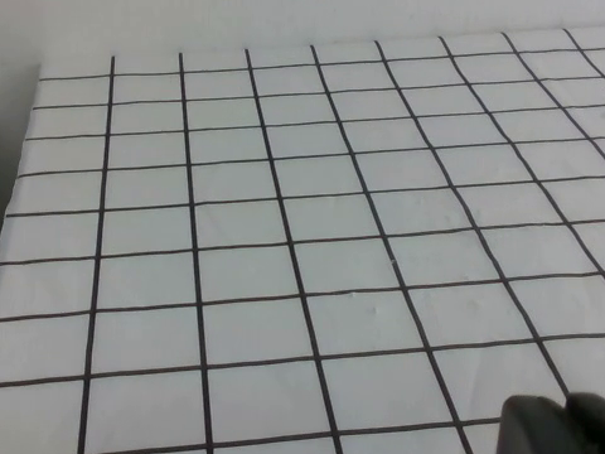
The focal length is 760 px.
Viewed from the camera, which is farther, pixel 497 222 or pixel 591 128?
pixel 591 128

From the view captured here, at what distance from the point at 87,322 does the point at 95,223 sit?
3.15 inches

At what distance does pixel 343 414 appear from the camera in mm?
323

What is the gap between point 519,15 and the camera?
644 mm

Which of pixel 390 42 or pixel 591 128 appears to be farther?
pixel 390 42

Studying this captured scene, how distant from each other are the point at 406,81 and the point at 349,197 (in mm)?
162

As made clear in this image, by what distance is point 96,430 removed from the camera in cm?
30.9

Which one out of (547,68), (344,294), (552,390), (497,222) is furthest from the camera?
(547,68)

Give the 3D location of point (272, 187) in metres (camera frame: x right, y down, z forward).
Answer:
(-0.018, -0.024, 0.459)

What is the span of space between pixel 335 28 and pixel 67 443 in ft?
1.373

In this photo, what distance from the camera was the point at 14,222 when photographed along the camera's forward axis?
16.59 inches

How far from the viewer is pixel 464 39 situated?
0.641 meters

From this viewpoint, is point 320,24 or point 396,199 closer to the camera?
point 396,199

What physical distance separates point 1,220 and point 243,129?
0.284 metres

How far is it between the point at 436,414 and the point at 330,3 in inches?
14.93

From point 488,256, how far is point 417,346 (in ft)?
0.269

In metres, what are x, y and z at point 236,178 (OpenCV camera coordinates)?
(-0.041, -0.030, 0.467)

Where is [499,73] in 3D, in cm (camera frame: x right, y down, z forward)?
(14.8, -11.5, 59.1)

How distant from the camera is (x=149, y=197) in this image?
0.446 meters

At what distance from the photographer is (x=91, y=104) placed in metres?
0.537

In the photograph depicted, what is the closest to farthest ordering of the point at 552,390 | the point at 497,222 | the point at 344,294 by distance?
1. the point at 552,390
2. the point at 344,294
3. the point at 497,222

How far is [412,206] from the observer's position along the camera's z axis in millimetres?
448

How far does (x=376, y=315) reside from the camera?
1.221 feet
